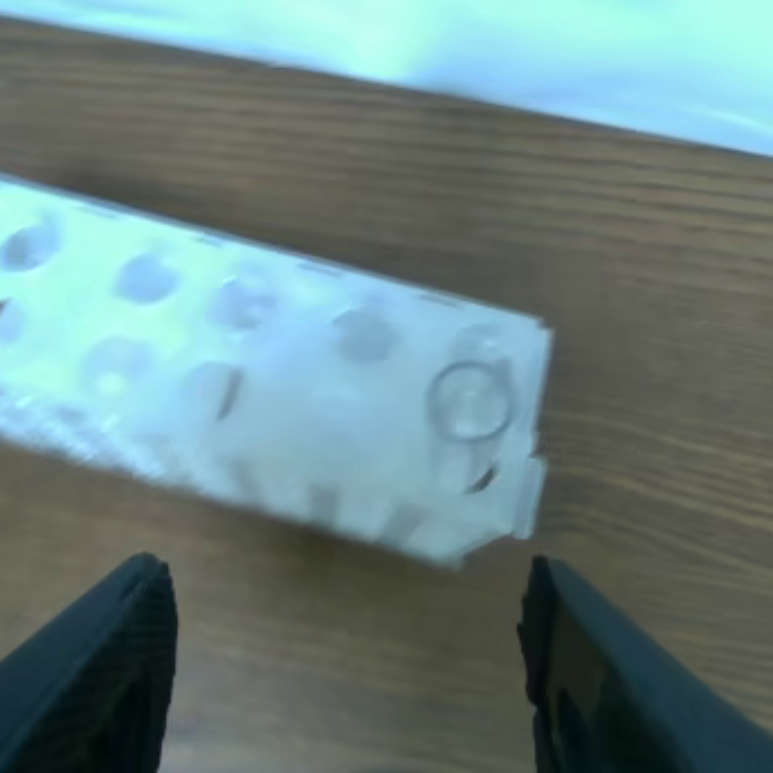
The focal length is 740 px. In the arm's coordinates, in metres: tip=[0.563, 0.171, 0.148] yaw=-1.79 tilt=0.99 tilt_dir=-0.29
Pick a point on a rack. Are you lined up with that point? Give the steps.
Rack: pixel (79, 349)
Where the gripper would land if lowered straight down: (331, 639)
Error right in the image ≈ -0.067 m
Error up in the image ≈ 0.063 m
Image right, in the arm's axes = (cos(yaw), sin(yaw)) = (cos(-1.79), sin(-1.79)) = (-0.217, -0.976)
Image up, in the arm's axes = (-sin(yaw), cos(yaw)) = (0.976, -0.217)
Move = error right × image right + error up × image up = -0.067 × (-0.217, -0.976) + 0.063 × (0.976, -0.217) = (0.076, 0.052) m
Target = tip + move = (0.563, 0.171) + (0.076, 0.052) = (0.639, 0.223) m
Distance to move = √(0.076² + 0.052²) = 0.092 m
Lined up (within 0.02 m)? 0.092 ≥ 0.02, so no
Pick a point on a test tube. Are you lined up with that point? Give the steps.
Test tube: pixel (473, 398)
Where the gripper would land if lowered straight down: (331, 639)
Error right in the image ≈ 0.031 m
Error up in the image ≈ 0.054 m
Image right, in the arm's axes = (cos(yaw), sin(yaw)) = (cos(-1.79), sin(-1.79)) = (-0.217, -0.976)
Image up, in the arm's axes = (-sin(yaw), cos(yaw)) = (0.976, -0.217)
Move = error right × image right + error up × image up = 0.031 × (-0.217, -0.976) + 0.054 × (0.976, -0.217) = (0.046, -0.042) m
Target = tip + move = (0.563, 0.171) + (0.046, -0.042) = (0.609, 0.129) m
Distance to move = √(0.046² + (-0.042)²) = 0.062 m
Lined up (within 0.02 m)? 0.062 ≥ 0.02, so no
